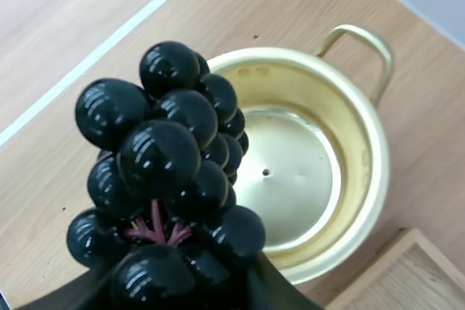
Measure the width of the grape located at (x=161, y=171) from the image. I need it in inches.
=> 0.8 in
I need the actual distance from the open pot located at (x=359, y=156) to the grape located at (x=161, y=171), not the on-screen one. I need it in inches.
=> 6.8 in
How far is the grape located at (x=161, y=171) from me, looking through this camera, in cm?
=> 9.1 cm
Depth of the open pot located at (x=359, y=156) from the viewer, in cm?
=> 23.2 cm
